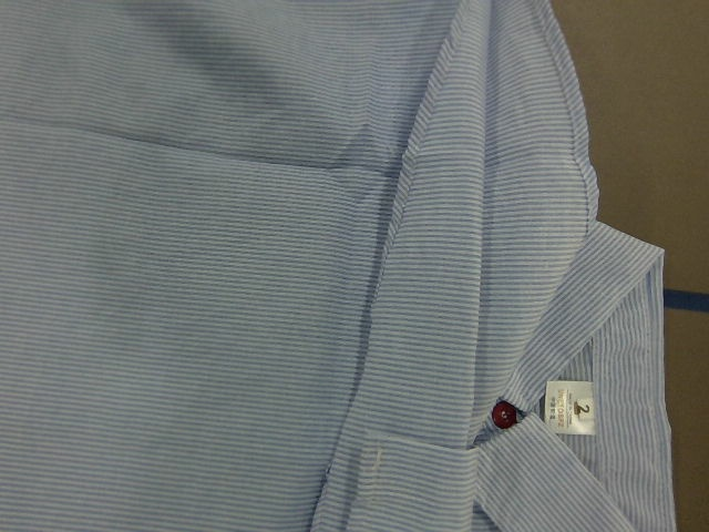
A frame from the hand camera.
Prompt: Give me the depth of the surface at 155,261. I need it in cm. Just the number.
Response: 22.3

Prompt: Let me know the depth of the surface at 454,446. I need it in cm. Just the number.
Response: 20.1

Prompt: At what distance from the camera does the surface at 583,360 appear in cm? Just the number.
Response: 23.3

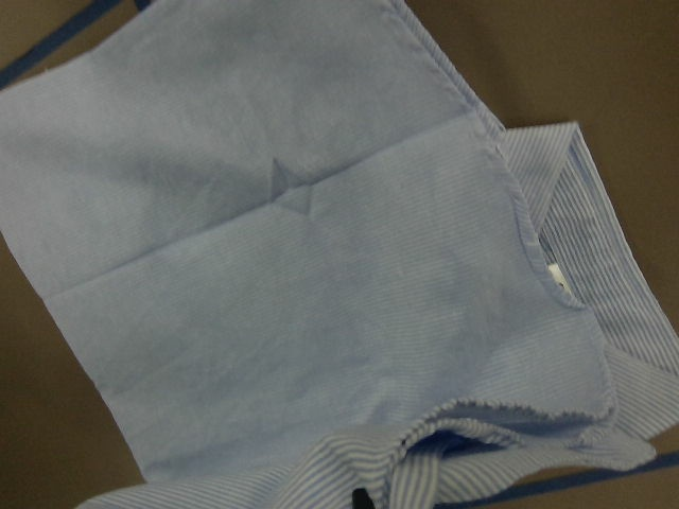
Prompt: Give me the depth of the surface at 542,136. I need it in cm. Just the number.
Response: 25.9

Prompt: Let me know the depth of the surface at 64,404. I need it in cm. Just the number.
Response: 40.4

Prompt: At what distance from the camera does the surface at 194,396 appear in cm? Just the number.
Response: 35.3

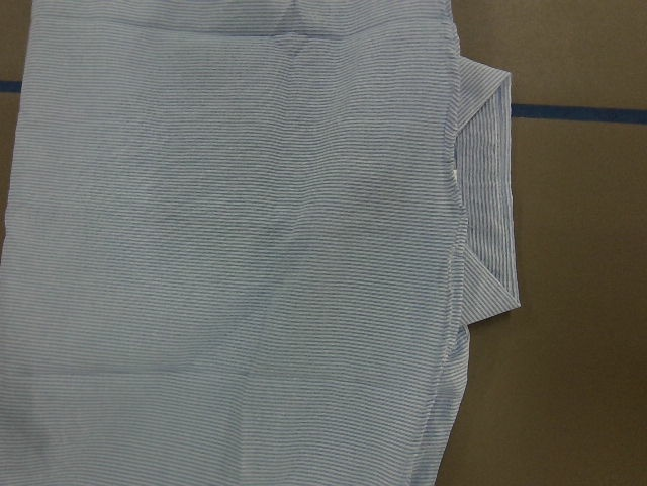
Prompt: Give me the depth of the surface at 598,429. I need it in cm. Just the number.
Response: 30.8

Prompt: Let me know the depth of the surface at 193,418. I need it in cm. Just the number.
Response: 32.5

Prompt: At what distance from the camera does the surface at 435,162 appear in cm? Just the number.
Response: 31.5

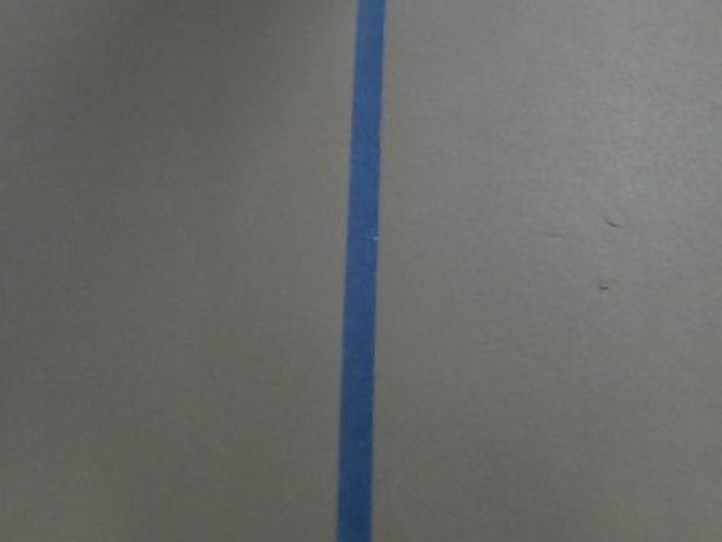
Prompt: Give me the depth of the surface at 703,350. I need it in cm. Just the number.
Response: 24.7

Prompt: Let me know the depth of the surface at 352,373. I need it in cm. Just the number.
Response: 25.0

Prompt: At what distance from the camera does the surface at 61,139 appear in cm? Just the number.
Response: 28.4

